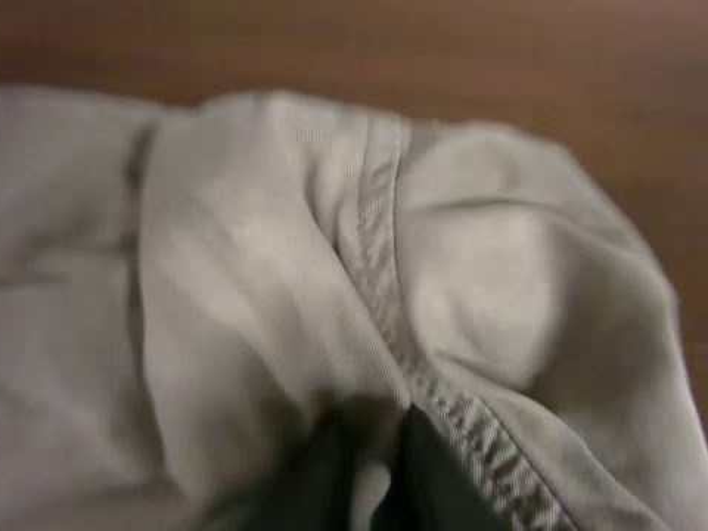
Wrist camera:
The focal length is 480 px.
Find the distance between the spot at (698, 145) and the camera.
around 23.6 cm
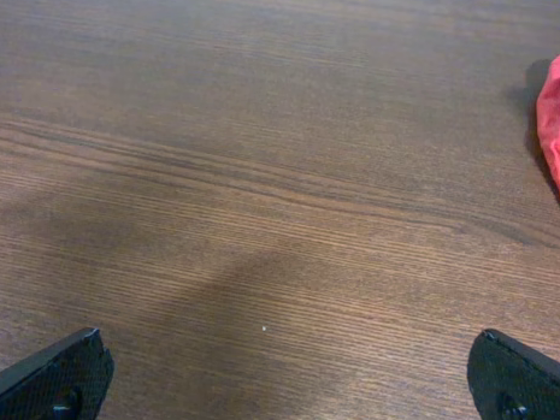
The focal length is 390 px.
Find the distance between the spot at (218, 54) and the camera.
around 37.4 cm
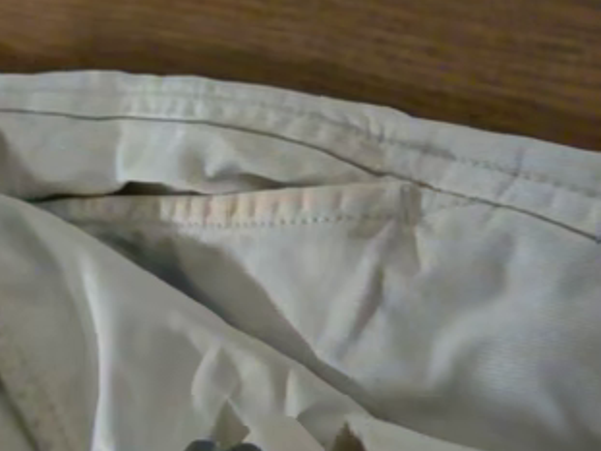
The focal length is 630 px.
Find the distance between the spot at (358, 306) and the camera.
around 13.1 cm
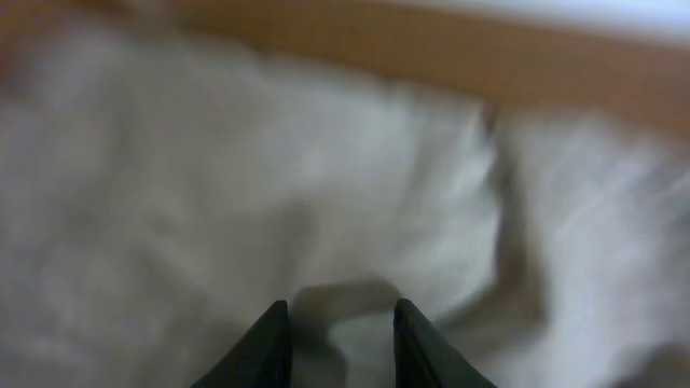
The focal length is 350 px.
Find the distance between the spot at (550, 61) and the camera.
around 29.2 cm
